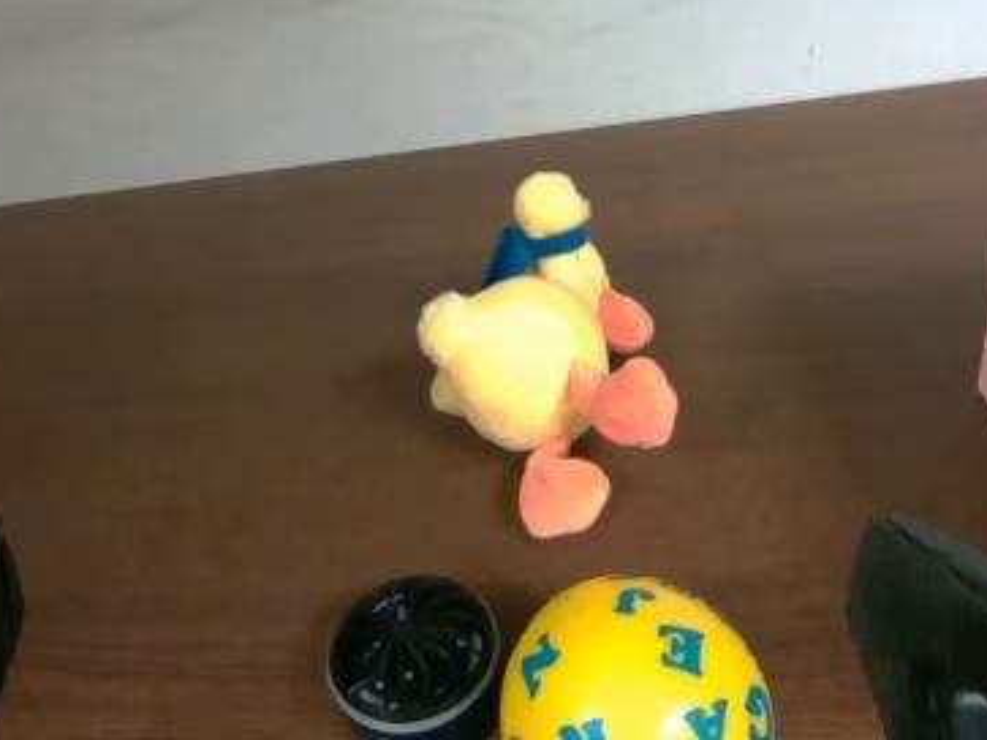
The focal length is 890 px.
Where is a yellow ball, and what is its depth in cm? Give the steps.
Pixel: (634, 667)
Endpoints: (512, 658), (751, 658)
Span in pixels = 751 - 512 = 239 px
Real span: about 5.9 cm
Distance = focal length * real span / span in pixels = 890 * 5.9 / 239 = 22.0 cm
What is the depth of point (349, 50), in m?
0.617
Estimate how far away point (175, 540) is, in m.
0.348
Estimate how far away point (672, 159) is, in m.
0.557
